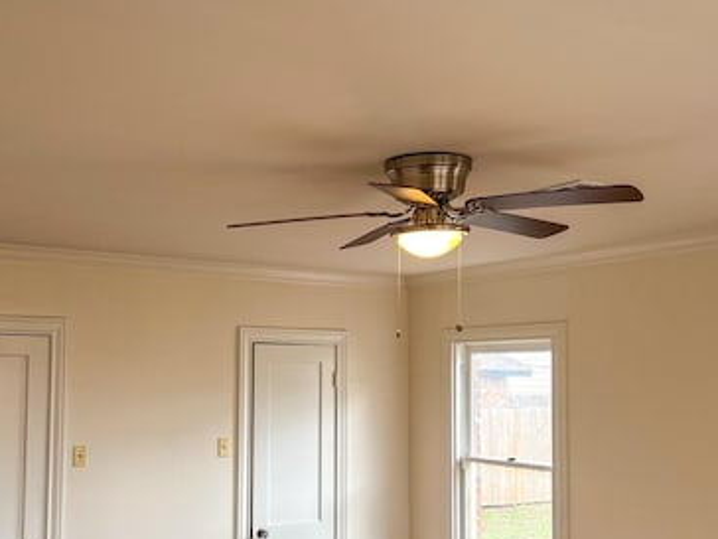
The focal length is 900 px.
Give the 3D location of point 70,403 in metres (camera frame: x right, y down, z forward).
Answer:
(-1.55, 0.72, 4.70)

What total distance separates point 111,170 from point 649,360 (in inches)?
113

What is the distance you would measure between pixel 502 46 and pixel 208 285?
352 cm

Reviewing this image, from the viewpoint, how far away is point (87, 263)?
483 centimetres

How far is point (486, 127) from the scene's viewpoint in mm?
2567

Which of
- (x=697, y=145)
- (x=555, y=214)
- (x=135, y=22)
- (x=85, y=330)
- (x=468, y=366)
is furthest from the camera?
(x=468, y=366)

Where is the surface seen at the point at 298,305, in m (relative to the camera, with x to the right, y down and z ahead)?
(-0.38, 0.22, 5.60)

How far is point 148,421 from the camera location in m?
4.94

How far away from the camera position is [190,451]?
508cm

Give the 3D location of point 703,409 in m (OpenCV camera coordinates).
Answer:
(1.59, 0.66, 4.32)

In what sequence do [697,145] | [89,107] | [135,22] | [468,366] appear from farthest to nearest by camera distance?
[468,366], [697,145], [89,107], [135,22]

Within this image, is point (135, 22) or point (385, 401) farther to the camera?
point (385, 401)

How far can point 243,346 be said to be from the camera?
5.32 m

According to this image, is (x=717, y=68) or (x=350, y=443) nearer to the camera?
(x=717, y=68)

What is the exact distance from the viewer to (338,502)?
18.5ft

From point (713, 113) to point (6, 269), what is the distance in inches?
137

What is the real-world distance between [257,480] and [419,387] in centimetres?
129

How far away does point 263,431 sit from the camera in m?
5.38

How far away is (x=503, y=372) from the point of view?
5.47 metres

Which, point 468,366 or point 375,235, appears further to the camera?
point 468,366

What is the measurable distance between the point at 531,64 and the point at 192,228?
2309mm

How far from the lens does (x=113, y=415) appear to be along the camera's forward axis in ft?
15.8

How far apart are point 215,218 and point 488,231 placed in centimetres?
129
